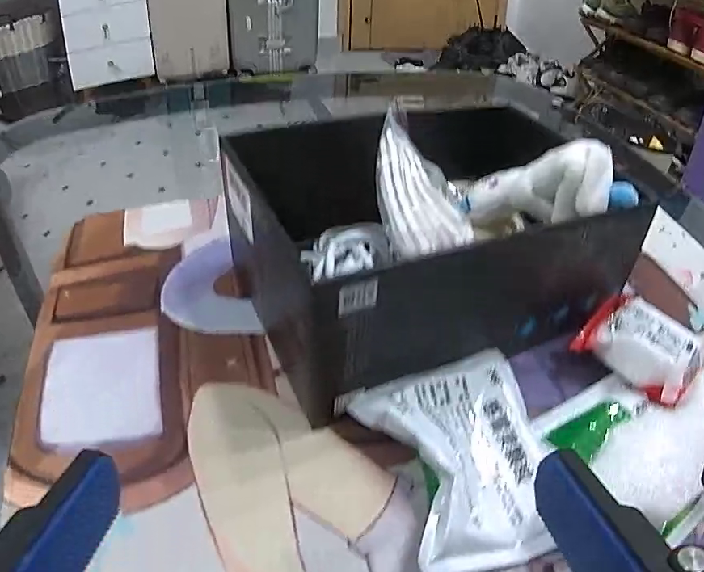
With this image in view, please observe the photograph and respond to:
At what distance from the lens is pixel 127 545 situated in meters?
0.14

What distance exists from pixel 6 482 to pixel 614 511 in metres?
0.20

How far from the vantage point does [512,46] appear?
82.96 inches

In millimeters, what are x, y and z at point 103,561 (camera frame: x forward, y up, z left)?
(135, -94, 84)

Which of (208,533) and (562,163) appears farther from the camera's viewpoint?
(562,163)

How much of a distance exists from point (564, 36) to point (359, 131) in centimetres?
233.8

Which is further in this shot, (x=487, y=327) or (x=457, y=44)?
(x=457, y=44)

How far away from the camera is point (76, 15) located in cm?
144.7

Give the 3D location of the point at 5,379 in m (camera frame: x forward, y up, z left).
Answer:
(0.193, -0.043, 0.166)

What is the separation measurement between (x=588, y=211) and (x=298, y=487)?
159mm

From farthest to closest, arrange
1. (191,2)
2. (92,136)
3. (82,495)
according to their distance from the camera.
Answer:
(191,2)
(92,136)
(82,495)

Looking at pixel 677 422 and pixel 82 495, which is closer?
pixel 82 495

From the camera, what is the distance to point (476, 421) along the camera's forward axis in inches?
7.13

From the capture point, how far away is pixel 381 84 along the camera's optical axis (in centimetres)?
57.3

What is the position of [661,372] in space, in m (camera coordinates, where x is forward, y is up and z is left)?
(0.183, -0.036, -0.134)

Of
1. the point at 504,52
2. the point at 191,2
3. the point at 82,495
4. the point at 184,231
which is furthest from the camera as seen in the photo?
the point at 504,52

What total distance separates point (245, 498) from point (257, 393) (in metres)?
0.05

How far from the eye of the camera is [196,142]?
1.369ft

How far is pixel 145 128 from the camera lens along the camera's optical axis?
17.61 inches

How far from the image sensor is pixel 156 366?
20.5 centimetres

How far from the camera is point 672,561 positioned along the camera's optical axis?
6.2cm

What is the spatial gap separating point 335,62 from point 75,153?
192.5 cm

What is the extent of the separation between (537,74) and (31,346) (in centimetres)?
217.1
